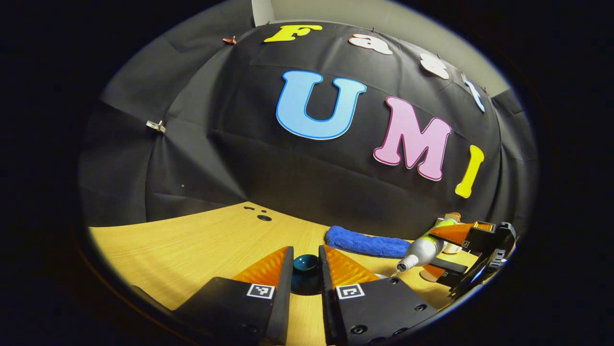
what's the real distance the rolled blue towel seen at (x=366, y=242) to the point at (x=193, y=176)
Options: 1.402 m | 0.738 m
0.738 m

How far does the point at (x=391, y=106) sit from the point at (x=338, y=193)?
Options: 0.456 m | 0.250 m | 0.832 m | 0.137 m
0.456 m

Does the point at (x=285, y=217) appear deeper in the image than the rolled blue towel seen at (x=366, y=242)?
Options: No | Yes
Yes

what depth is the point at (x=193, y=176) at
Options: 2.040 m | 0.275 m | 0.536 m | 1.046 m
0.536 m

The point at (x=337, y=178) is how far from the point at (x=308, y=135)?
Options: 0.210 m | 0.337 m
0.210 m

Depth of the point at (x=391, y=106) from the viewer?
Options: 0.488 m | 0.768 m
0.488 m

